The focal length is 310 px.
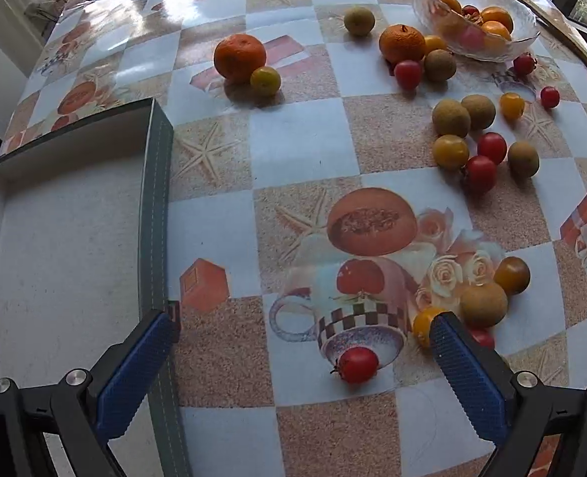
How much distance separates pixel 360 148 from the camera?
0.612 ft

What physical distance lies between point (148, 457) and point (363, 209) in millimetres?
205

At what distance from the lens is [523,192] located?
17.0cm

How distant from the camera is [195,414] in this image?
15.1cm

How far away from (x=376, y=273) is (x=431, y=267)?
3.3 cm

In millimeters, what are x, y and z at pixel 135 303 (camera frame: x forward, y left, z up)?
(167, 96, -40)

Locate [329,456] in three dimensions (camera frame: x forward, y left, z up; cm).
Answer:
(14.0, -1.9, -12.2)

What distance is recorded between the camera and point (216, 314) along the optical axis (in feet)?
0.55

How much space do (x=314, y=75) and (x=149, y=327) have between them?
0.20 meters

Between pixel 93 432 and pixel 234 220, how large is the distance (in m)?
0.14

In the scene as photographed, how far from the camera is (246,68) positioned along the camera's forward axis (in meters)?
0.19

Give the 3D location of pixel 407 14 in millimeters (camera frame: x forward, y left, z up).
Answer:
(224, -109, 214)

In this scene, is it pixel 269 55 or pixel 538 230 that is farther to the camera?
pixel 269 55

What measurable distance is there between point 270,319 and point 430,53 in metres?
0.21

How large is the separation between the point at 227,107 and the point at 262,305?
0.14m

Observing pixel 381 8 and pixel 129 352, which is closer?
pixel 129 352

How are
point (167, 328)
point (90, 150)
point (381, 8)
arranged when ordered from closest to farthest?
point (167, 328), point (90, 150), point (381, 8)

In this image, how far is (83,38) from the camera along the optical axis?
26.6 cm

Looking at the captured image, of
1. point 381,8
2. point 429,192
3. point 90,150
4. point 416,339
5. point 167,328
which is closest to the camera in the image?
point 167,328

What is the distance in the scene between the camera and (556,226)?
16.0 centimetres

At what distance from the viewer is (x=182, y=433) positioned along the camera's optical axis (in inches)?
5.64

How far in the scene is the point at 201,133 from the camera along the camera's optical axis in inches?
7.88

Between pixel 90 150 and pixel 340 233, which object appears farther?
pixel 90 150
